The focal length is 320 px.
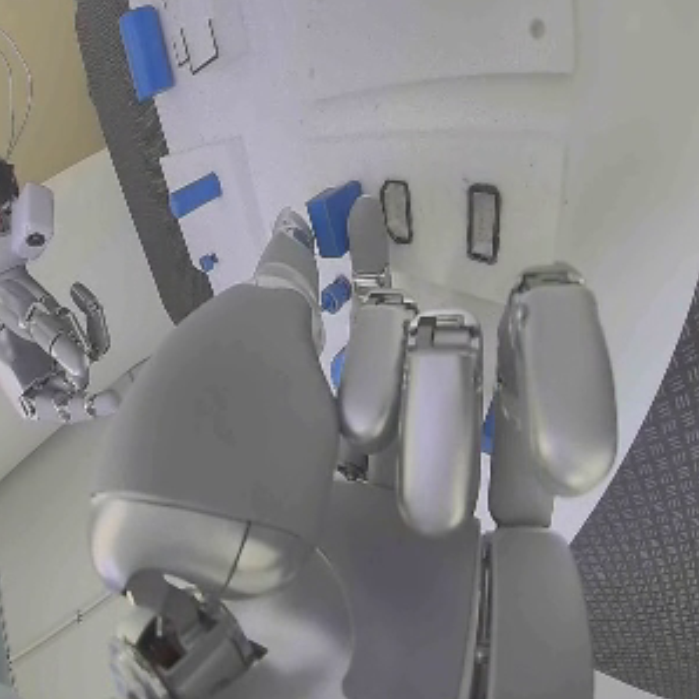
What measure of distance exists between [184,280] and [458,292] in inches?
15.77

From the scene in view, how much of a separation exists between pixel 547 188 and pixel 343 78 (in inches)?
3.21

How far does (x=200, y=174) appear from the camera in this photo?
0.207 meters

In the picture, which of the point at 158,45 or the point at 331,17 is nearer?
the point at 331,17

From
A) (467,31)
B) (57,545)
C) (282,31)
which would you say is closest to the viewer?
(467,31)

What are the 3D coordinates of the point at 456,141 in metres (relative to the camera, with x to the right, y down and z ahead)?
(0.037, -0.054, 0.095)

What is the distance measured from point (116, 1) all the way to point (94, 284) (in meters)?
1.207

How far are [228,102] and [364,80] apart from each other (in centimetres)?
11.1

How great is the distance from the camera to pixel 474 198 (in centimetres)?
10.1

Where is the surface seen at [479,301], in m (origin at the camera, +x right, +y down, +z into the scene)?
(0.055, -0.015, 0.130)

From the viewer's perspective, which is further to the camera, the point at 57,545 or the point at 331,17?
the point at 57,545

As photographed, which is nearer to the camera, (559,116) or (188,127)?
(559,116)

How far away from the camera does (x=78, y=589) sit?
2.572 feet

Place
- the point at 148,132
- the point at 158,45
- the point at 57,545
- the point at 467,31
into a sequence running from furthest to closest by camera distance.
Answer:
the point at 57,545 > the point at 148,132 > the point at 158,45 > the point at 467,31

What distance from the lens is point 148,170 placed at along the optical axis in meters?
0.323

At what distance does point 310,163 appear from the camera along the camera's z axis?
0.142 m

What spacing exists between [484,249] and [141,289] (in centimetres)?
153.9

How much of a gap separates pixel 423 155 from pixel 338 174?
4.4 cm

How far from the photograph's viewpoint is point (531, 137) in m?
0.081

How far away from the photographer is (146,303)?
4.315ft

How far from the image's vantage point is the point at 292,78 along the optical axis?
0.419 feet

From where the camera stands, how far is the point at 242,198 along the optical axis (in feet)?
0.628

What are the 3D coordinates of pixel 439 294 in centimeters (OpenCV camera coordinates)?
(4.1, -1.9, 14.2)
